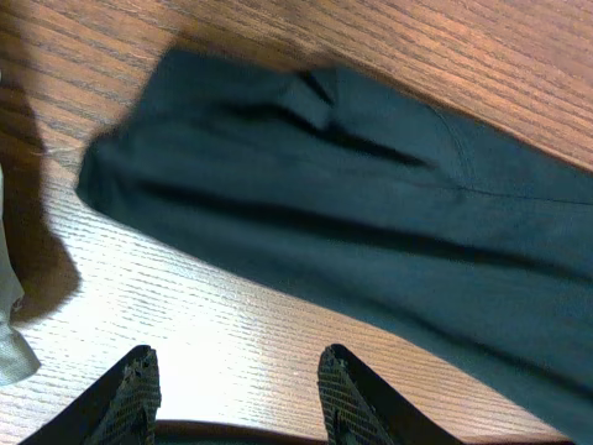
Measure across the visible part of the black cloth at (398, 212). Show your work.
Physical size ≈ 12.9 cm
Opposite edges: (350, 314), (447, 111)
Size in pixels = √((447 − 350)² + (314 − 111)²) = 225 px
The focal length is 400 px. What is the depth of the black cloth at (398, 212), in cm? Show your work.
Distance from the camera = focal length × physical size ÷ size in pixels = 400 × 12.9 ÷ 225 = 22.9 cm
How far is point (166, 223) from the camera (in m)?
0.22
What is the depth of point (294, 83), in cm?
20.6
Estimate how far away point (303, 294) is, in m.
0.24
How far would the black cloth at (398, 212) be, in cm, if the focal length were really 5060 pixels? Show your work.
Distance from the camera = focal length × physical size ÷ size in pixels = 5060 × 12.9 ÷ 225 = 290.1 cm
